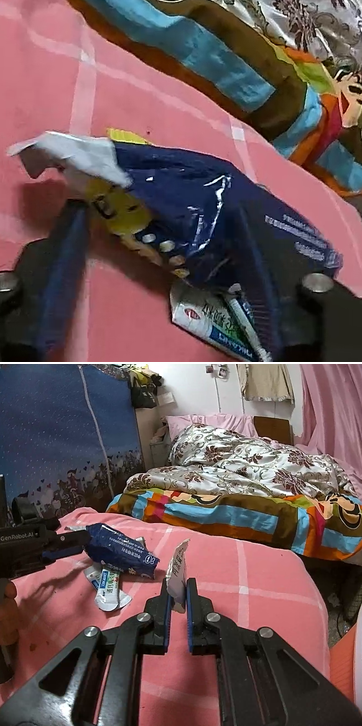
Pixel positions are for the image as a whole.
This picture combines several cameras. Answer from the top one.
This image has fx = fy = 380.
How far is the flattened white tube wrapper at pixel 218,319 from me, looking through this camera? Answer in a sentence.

It's roughly 154 millimetres from the lens.

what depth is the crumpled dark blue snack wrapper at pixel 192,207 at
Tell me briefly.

Approximately 129 millimetres.

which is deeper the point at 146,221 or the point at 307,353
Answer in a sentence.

That's the point at 146,221.

